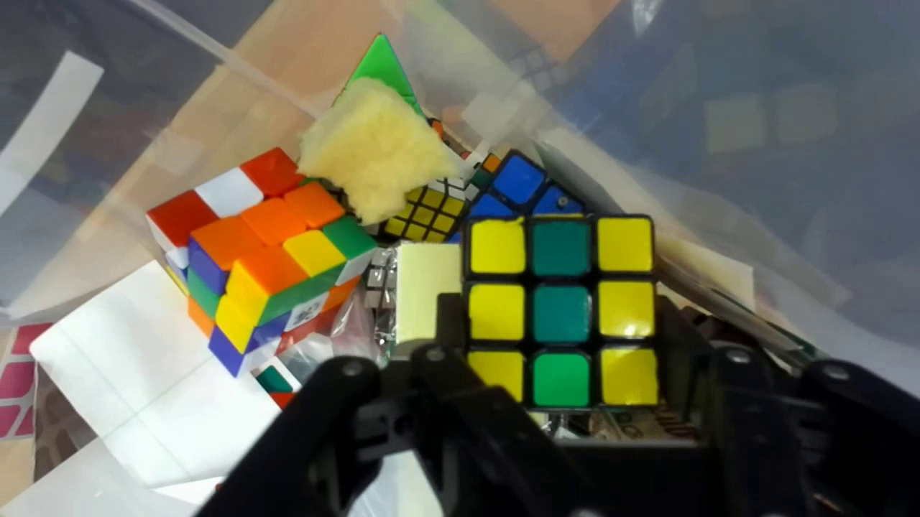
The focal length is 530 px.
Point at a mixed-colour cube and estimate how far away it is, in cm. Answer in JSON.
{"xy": [557, 270], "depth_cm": 15.2}
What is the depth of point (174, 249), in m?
0.187
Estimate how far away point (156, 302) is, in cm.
21.9
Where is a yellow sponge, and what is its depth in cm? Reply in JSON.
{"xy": [371, 148], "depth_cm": 18.6}
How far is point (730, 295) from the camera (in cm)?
17.7
